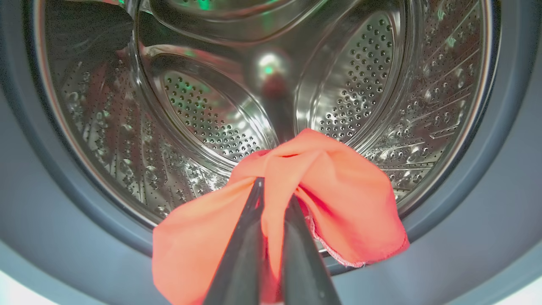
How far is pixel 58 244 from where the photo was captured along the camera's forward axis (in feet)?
0.440

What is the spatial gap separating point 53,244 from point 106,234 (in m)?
0.041

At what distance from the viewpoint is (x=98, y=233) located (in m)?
0.165

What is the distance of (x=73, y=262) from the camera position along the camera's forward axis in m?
0.139

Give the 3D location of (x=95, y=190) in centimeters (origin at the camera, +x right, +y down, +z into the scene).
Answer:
(-15.1, 3.7, 17.4)

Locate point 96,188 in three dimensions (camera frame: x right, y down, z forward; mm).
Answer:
(-152, 36, 176)

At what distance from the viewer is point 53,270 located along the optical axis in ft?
0.412

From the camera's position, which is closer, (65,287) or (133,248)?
(65,287)

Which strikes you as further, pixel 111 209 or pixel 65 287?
pixel 111 209

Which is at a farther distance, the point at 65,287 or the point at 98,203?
the point at 98,203

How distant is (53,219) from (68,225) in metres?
0.012

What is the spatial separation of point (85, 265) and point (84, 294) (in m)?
0.019

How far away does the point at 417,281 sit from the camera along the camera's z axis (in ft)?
0.433

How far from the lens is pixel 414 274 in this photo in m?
0.136

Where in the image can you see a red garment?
(343,182)

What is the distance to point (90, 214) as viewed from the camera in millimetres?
165

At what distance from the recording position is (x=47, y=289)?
12.0cm
